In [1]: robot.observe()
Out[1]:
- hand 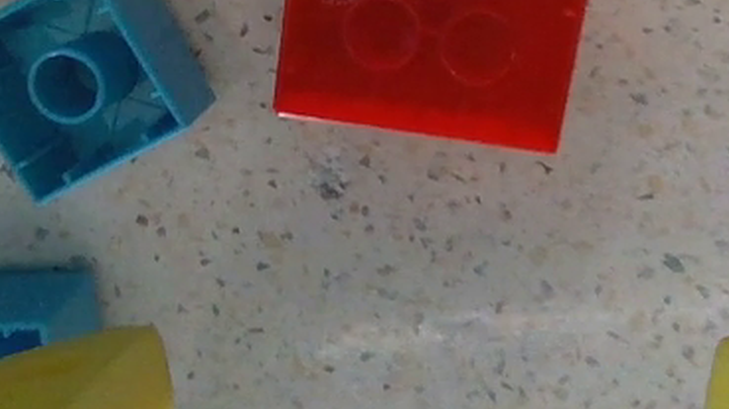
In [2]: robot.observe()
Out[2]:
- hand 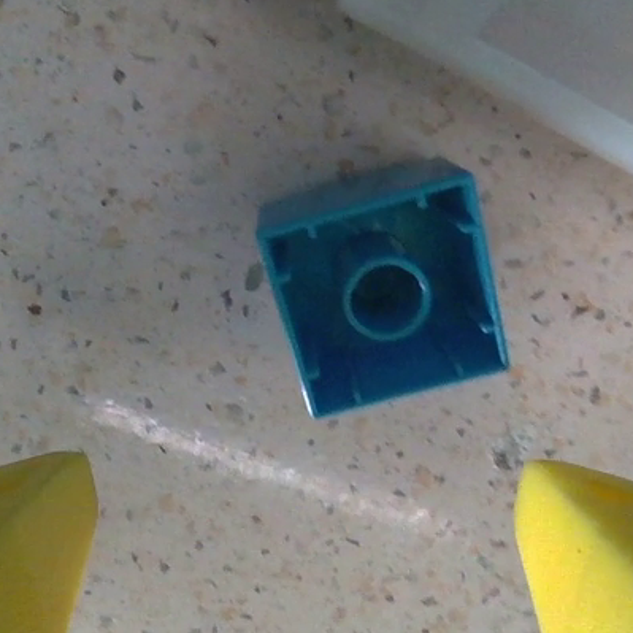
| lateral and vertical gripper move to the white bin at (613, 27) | Right 1.3 inches, up 2.6 inches |
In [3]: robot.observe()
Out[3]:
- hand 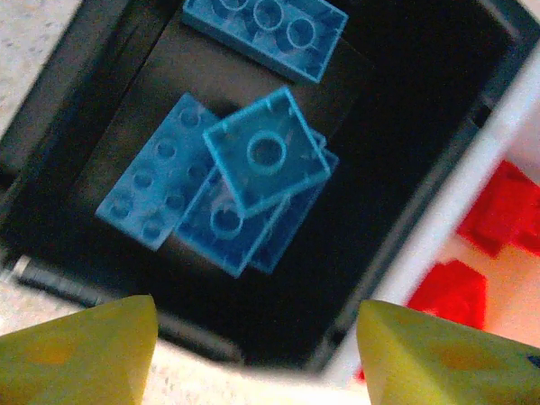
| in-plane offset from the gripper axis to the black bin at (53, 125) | Left 2.0 inches, up 1.9 inches |
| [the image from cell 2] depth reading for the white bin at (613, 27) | 2.6 inches |
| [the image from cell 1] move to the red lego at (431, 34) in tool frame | Left 0.1 inches, up 0.9 inches, forward 1.9 inches |
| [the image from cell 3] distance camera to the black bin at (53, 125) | 3.4 inches |
